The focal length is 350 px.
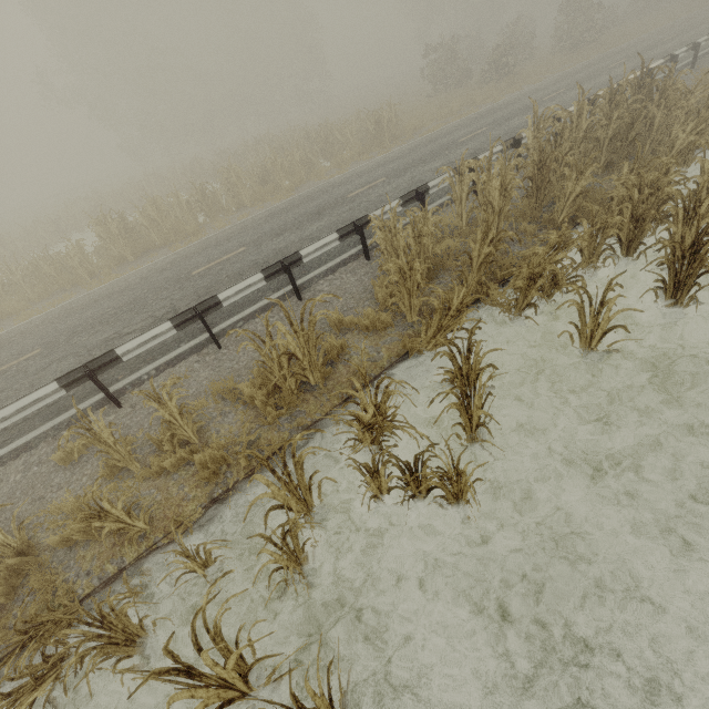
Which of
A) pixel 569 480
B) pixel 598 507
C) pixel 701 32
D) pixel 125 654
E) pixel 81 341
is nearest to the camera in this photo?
pixel 125 654

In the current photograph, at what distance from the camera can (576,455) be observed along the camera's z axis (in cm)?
453

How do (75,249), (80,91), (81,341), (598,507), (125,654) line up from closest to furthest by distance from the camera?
(125,654) → (598,507) → (81,341) → (75,249) → (80,91)

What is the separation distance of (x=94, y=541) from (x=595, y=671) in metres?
5.55

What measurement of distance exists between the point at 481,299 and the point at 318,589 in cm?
523

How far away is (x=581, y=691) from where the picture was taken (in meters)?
2.99

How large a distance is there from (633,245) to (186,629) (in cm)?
890

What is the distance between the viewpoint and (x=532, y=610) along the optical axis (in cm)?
347

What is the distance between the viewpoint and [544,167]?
7324 mm

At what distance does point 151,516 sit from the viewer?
4586 mm

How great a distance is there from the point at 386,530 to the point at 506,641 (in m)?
1.59

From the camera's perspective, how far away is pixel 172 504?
15.3 ft

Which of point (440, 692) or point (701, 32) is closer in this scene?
point (440, 692)

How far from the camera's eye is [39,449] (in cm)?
611

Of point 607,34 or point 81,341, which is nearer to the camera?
point 81,341

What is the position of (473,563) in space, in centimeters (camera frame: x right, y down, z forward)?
(131, 230, 391)

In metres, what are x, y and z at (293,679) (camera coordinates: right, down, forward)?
(-0.61, 3.25, 3.54)

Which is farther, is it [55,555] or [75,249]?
[75,249]

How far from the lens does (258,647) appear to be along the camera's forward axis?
3.82m

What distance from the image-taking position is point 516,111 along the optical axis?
16.0 meters
